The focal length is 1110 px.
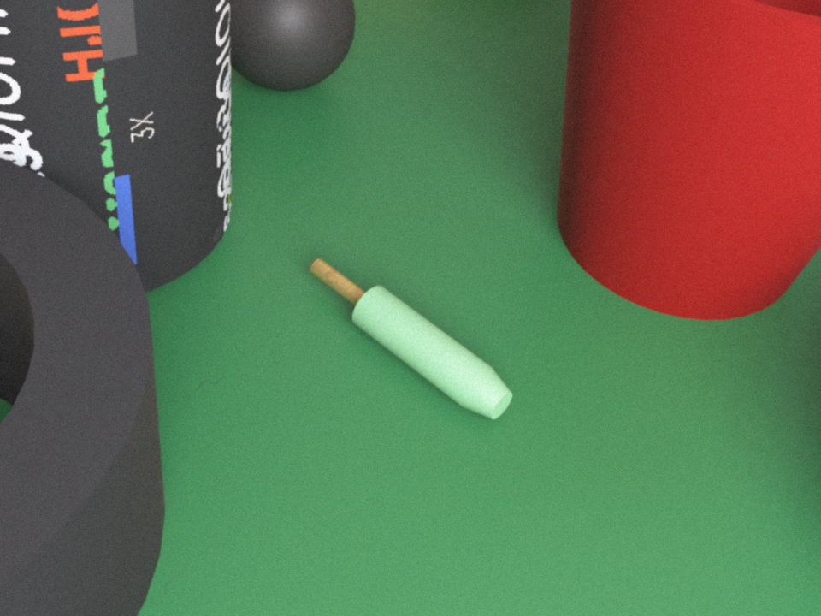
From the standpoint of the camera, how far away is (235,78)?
1.054 feet

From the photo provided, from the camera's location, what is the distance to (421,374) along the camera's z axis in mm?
244

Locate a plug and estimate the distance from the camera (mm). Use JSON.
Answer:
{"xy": [421, 345], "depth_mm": 242}

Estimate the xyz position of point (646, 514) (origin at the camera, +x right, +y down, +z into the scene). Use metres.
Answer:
(0.049, 0.043, 0.228)

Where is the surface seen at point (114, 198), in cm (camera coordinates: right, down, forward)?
(-6.0, -2.2, 22.6)

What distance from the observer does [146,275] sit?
24.5 cm

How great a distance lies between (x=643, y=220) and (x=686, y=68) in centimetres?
4.4

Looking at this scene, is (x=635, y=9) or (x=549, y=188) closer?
(x=635, y=9)

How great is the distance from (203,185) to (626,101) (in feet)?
0.305

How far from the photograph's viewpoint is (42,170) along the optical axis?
21.7 cm

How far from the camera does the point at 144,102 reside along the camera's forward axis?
0.214m

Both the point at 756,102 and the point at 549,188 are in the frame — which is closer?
the point at 756,102

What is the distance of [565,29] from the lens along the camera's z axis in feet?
1.187

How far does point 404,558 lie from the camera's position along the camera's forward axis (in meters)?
0.214

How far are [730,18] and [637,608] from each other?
11.2cm

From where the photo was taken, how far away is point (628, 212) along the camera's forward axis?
0.253 metres

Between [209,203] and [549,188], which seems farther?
[549,188]

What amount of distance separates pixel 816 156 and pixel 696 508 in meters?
0.076
